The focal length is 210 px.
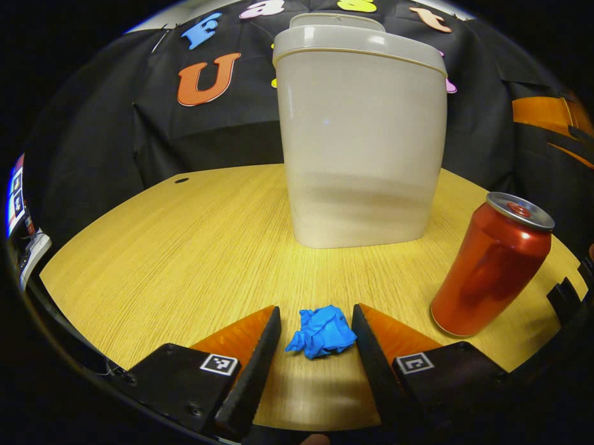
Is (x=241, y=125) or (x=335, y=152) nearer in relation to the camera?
(x=335, y=152)

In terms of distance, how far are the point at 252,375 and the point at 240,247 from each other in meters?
0.201

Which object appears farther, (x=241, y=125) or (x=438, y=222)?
(x=241, y=125)

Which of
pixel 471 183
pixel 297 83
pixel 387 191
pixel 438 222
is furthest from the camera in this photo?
pixel 471 183

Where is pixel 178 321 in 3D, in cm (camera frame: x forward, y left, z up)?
(14.8, 11.6, -10.4)

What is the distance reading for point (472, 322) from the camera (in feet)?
0.290

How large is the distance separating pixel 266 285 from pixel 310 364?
0.328ft

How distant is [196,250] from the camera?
0.825 feet

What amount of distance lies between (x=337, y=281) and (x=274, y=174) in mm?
454

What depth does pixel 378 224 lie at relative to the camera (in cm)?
22.2

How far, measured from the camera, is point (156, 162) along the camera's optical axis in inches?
28.20

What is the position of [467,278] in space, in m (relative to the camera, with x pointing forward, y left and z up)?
(0.092, -0.108, -0.040)

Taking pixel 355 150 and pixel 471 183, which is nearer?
pixel 355 150

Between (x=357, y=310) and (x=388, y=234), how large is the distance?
13.6cm

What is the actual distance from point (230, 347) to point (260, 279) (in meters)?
0.117

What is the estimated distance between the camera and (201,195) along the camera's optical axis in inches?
17.89

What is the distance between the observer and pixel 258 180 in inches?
20.91

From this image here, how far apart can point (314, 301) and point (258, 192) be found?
0.333 meters

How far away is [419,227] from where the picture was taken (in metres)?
0.227

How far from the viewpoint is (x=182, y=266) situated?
223 mm

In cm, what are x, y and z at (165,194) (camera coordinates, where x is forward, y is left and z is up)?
(49.6, 38.2, 9.2)

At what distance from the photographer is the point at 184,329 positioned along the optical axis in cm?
14.1

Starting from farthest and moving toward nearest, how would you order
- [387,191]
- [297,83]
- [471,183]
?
1. [471,183]
2. [387,191]
3. [297,83]
